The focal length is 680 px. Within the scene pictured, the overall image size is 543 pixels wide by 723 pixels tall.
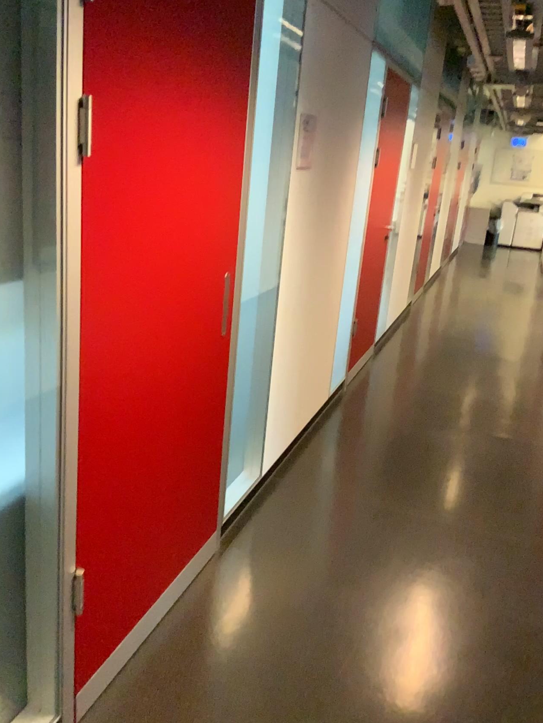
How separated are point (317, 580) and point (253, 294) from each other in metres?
1.16

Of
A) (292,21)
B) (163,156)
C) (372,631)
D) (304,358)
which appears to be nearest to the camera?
(163,156)

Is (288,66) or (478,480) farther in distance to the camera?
(478,480)

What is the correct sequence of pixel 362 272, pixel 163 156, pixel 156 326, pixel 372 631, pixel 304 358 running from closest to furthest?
1. pixel 163 156
2. pixel 156 326
3. pixel 372 631
4. pixel 304 358
5. pixel 362 272

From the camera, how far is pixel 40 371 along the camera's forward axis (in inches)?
60.5

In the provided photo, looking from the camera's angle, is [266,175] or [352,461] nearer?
[266,175]

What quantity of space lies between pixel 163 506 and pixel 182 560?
0.35 meters

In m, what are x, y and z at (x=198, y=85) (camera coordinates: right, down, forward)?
(-0.20, -0.77, 1.89)

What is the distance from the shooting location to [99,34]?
4.66ft

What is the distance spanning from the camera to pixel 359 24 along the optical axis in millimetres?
3527

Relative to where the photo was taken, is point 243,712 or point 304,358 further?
point 304,358

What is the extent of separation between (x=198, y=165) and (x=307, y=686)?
159 centimetres

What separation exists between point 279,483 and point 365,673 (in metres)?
1.26

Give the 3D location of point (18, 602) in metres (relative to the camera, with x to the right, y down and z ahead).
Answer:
(-0.63, 0.60, 1.71)

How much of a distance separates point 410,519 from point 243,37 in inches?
84.1

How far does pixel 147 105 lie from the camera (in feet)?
5.42

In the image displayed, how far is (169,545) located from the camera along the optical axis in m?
2.31

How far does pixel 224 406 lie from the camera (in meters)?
2.61

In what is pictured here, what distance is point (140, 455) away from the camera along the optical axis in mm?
1983

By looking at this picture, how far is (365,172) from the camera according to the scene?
422 centimetres

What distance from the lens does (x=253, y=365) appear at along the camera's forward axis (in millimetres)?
2917

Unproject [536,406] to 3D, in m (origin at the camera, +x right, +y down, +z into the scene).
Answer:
(1.84, 0.31, 4.78)

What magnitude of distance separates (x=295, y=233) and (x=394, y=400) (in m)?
1.95
